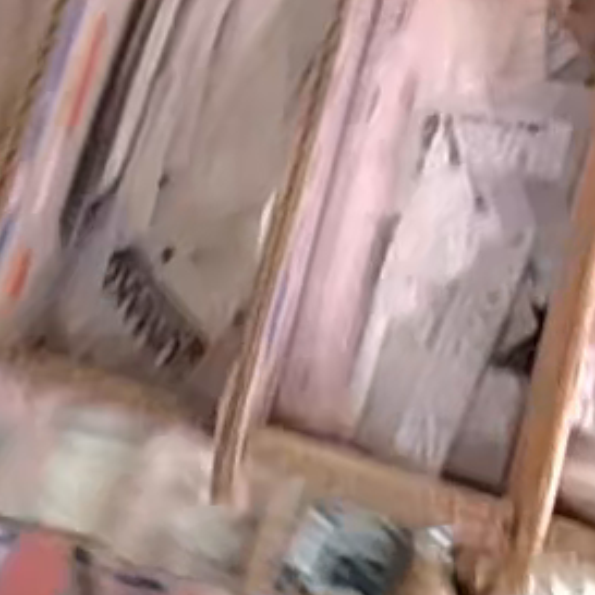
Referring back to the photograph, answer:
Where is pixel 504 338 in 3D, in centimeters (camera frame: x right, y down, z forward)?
(5.0, 1.0, 32.4)

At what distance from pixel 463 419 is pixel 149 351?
79 millimetres

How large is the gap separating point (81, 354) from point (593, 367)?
0.131 m

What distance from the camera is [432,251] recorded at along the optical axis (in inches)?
13.07

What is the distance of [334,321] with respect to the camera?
0.332 metres

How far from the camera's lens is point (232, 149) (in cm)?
33.7

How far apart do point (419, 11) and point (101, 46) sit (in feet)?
0.273

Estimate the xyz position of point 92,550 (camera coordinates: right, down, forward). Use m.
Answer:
(-0.077, 0.094, 0.511)

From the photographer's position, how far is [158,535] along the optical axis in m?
0.580

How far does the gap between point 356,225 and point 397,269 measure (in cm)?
1.5

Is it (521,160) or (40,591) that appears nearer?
(521,160)

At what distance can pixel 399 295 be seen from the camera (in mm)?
332

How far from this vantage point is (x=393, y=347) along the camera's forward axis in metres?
0.333

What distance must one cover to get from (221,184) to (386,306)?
0.052 metres

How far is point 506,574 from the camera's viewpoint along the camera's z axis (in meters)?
0.273

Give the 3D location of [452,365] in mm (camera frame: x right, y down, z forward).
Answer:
(38, 16, 327)

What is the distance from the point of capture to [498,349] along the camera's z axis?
0.324 metres

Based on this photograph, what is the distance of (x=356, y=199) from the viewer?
0.333 m

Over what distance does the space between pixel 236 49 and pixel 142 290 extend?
67 mm
